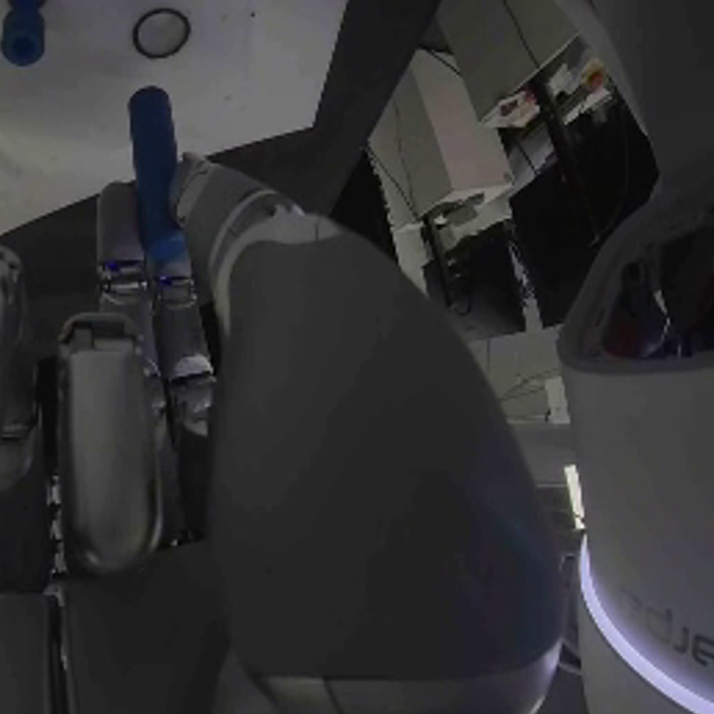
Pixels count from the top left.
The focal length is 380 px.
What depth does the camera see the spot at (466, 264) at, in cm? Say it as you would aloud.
one hundred sixty-eight centimetres
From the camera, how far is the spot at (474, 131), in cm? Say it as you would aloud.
one hundred fifty-one centimetres
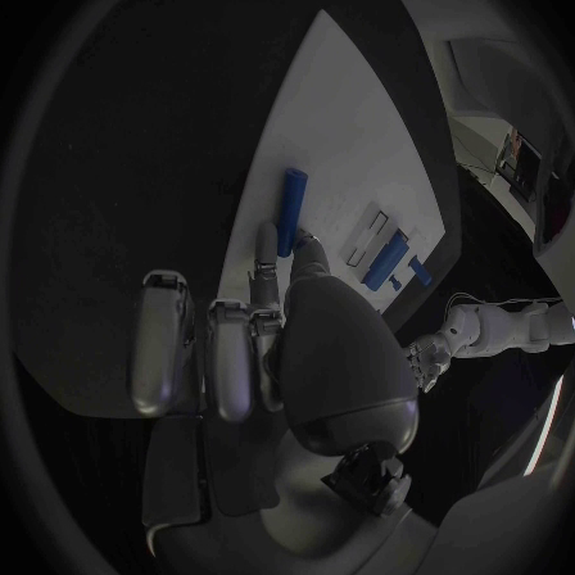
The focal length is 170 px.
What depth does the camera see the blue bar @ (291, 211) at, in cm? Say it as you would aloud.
eleven centimetres
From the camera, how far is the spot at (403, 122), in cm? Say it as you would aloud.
eleven centimetres
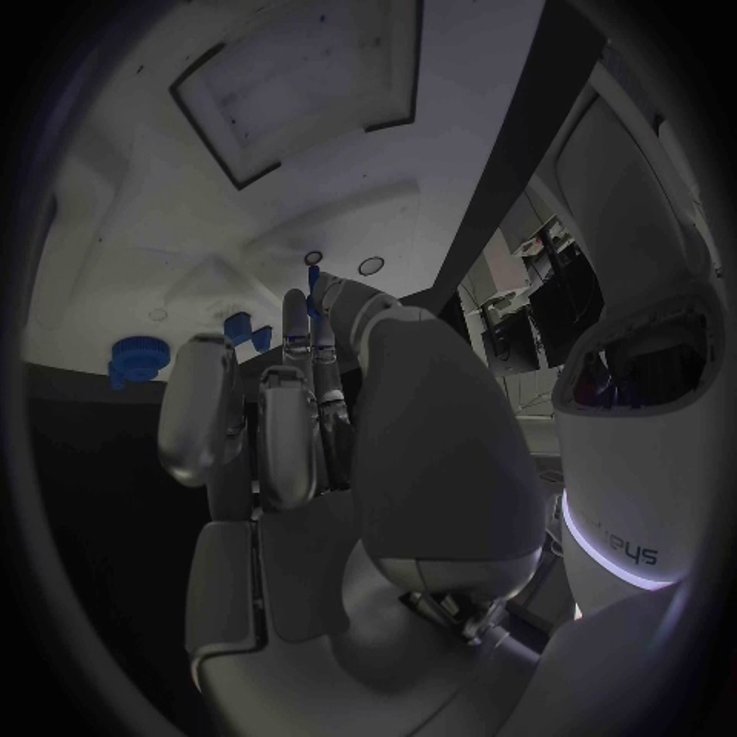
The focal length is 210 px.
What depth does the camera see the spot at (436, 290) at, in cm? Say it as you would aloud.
twenty-nine centimetres
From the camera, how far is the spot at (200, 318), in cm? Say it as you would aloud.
fourteen centimetres
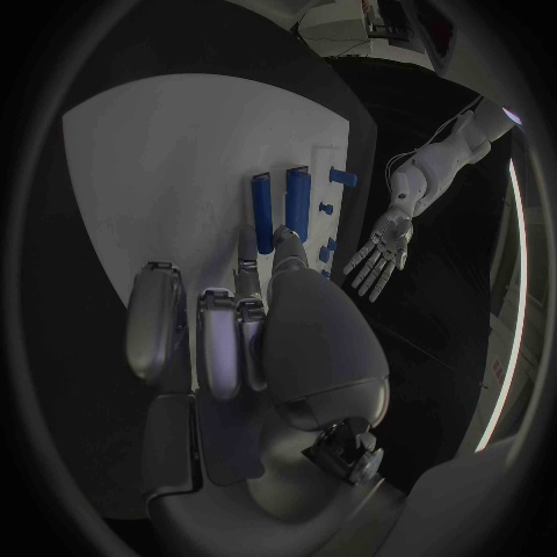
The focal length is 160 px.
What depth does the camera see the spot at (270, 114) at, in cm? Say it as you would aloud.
twelve centimetres
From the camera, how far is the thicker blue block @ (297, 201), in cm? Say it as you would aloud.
fifteen centimetres
